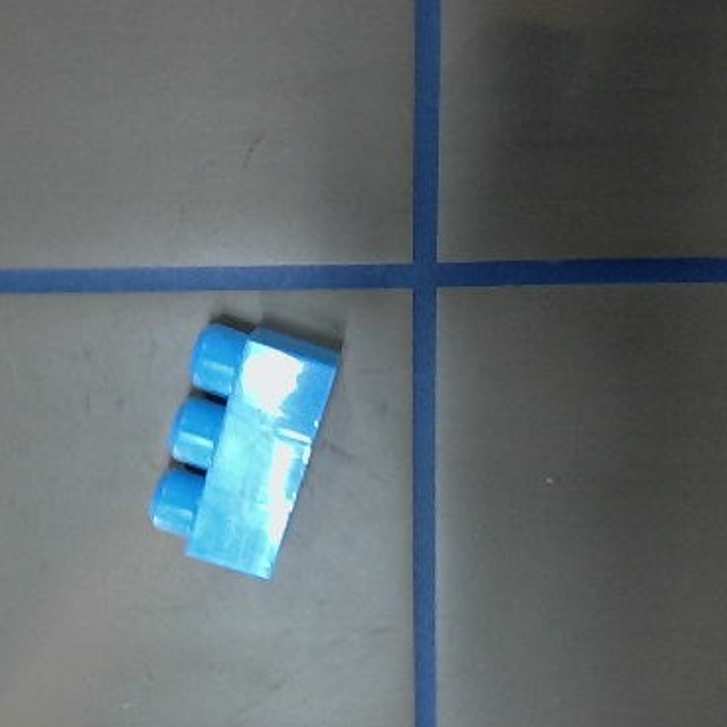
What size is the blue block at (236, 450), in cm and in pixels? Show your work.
Real span ≈ 10.0 cm
Opposite edges: (201, 559), (275, 332)
Apparent span = √((275 − 201)² + (559 − 332)²) = 239 px
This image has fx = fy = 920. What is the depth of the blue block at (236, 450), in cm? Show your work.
Distance from the camera = focal length × real span ÷ apparent span = 920 × 10.0 ÷ 239 = 38.5 cm
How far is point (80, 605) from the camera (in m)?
0.424
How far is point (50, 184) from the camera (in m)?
0.375
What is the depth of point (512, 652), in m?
0.421
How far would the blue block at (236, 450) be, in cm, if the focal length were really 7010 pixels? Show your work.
Distance from the camera = focal length × real span ÷ apparent span = 7010 × 10.0 ÷ 239 = 293.3 cm
